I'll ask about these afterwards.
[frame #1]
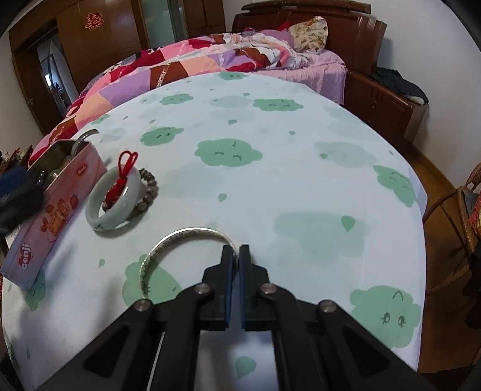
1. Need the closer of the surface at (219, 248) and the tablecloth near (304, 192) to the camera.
the surface at (219, 248)
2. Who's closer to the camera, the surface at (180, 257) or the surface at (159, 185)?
the surface at (180, 257)
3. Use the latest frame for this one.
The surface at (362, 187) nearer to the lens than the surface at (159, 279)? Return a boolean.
false
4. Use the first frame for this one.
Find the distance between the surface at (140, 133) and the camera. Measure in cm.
24.9 cm
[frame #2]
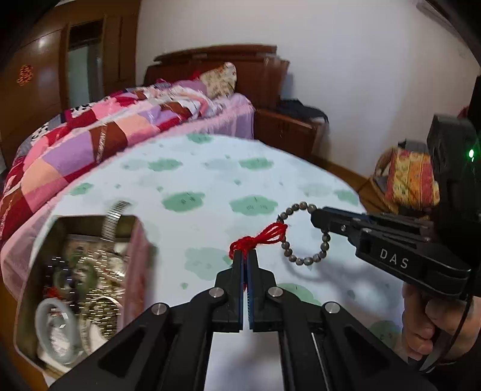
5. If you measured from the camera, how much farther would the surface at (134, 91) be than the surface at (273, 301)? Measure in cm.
94.6 cm
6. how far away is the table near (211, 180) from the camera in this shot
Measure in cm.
31.7 cm
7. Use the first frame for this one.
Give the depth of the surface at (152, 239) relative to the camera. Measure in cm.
13.7 cm
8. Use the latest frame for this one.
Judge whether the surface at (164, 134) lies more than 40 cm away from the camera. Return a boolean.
true
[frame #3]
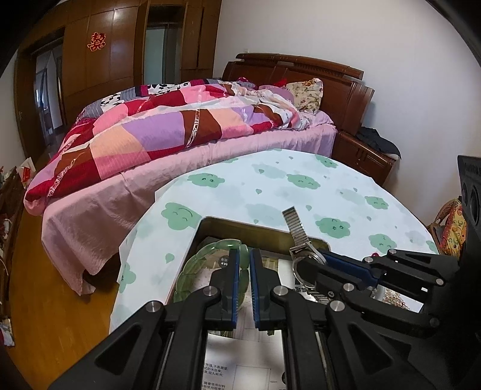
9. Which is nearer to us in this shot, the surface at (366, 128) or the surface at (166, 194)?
the surface at (166, 194)
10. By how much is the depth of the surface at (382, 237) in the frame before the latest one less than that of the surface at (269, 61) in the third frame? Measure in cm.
161.5 cm
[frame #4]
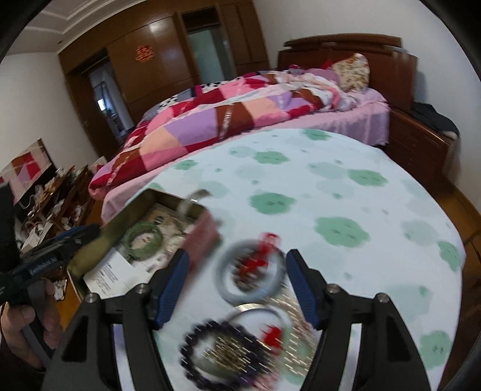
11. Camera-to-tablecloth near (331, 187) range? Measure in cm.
25.2 cm
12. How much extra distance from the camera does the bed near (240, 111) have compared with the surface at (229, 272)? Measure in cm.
63.2 cm
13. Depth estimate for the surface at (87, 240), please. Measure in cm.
15.3 cm
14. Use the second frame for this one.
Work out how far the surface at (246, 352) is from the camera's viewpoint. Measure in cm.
13.0 cm
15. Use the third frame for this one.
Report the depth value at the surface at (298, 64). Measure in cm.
144.1 cm
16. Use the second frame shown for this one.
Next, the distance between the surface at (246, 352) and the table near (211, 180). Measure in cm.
26.5 cm
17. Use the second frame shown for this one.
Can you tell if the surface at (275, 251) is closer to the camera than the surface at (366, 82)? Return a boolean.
true
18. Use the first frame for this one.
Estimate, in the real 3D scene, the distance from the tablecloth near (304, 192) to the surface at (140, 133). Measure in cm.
24.2 cm
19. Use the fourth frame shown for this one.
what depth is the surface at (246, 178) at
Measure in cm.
31.8 cm
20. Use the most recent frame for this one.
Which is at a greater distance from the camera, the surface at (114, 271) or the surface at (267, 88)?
the surface at (267, 88)
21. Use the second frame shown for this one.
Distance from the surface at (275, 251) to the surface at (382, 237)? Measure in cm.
14.8 cm
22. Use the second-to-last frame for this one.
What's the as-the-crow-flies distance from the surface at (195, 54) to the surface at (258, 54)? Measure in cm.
128.4 cm
